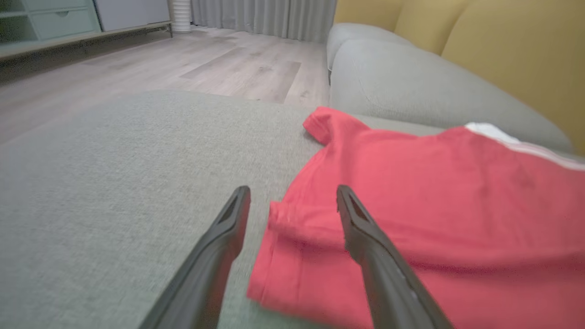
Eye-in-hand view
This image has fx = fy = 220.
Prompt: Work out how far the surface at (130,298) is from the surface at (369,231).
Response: Roughly 12.8 cm.

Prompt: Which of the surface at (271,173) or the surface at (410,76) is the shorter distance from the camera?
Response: That would be the surface at (271,173).

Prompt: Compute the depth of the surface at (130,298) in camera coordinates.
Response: Roughly 11.6 cm.

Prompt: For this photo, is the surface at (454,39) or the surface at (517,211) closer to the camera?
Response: It looks like the surface at (517,211) is nearer.

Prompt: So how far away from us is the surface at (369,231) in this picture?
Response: Close to 7.8 cm.

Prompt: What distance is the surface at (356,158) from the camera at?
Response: 22.3 cm or so.

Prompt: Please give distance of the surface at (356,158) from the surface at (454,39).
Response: Estimated: 147.3 cm.

